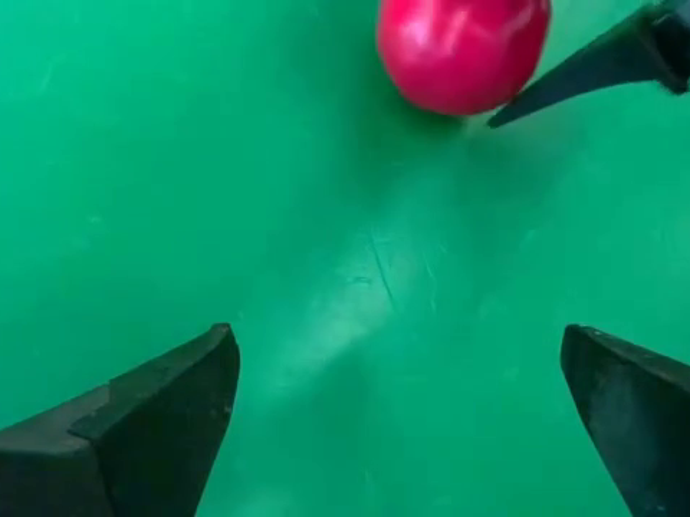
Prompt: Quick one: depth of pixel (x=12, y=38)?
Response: 17.9 cm

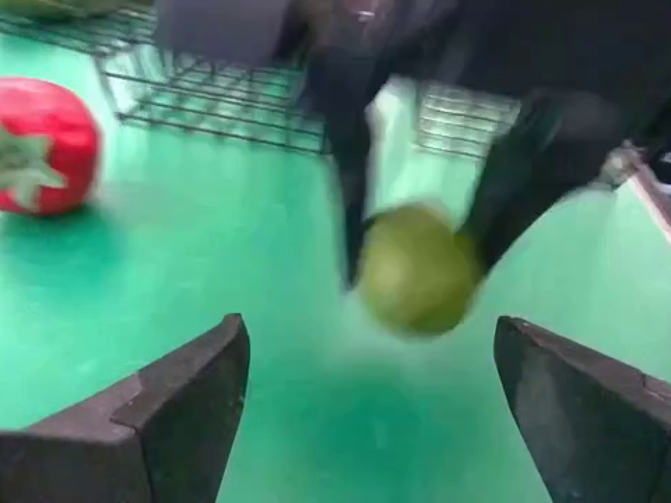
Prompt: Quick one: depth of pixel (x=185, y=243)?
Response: 24.1 cm

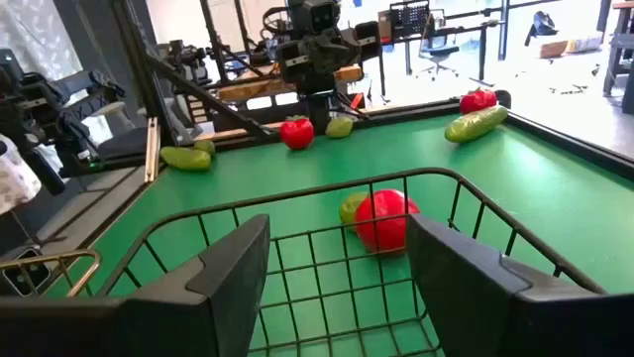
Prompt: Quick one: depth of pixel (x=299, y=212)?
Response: 44.7 cm

